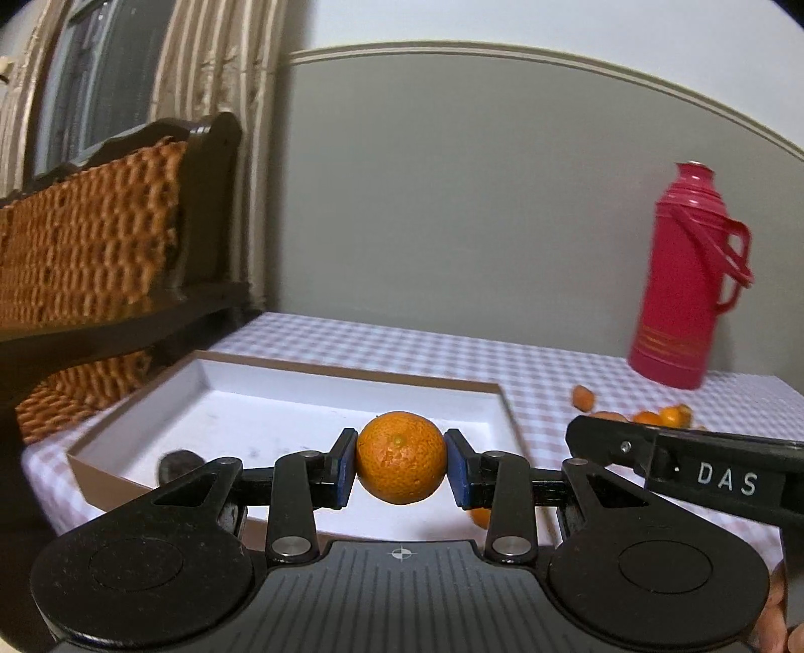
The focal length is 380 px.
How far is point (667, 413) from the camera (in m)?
0.357
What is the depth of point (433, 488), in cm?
13.3
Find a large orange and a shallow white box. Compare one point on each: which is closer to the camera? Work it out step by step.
Large orange: pixel (400, 459), depth: about 12.9 cm
Shallow white box: pixel (258, 411), depth: about 35.4 cm
Depths: 12.9 < 35.4
Closer to the camera: large orange
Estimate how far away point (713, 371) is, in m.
0.559
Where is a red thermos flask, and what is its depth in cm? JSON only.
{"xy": [693, 257], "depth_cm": 42.5}
